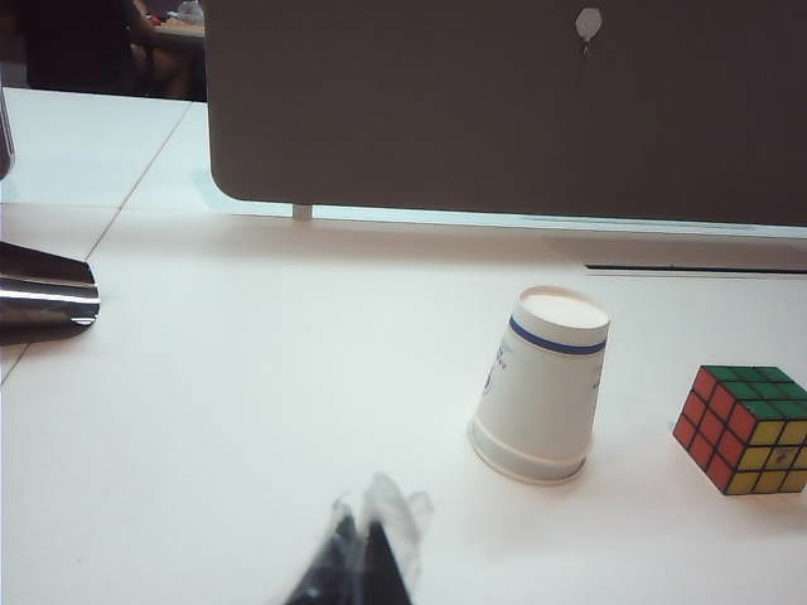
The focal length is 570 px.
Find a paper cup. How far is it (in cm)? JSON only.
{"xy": [542, 385], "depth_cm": 31.3}
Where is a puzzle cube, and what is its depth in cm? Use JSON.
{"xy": [747, 430], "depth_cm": 32.8}
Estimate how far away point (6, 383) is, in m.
0.36
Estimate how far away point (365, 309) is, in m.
0.50
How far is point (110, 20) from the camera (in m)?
2.02
